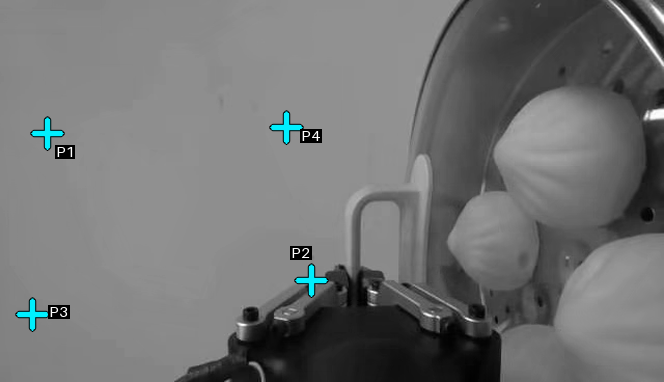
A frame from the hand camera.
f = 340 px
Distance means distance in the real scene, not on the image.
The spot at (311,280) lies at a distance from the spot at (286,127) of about 231 millimeters.
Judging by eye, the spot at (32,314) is 527 millimeters from the camera.
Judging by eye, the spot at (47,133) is 495 millimeters from the camera.
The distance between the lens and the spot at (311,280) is 518 millimeters.
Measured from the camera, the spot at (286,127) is 491 millimeters away.
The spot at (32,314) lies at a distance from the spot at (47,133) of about 282 millimeters.
